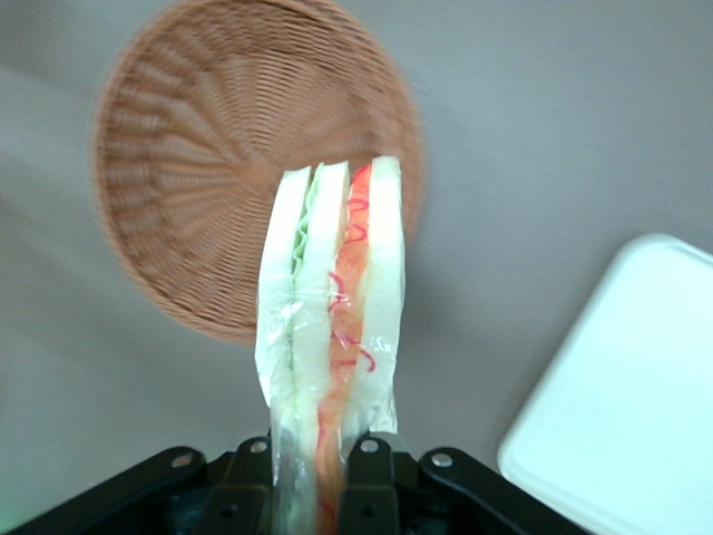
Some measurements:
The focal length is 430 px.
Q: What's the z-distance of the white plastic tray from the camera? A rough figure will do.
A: ~0.40m
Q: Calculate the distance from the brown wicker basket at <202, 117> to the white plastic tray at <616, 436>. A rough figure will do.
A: ~0.49m
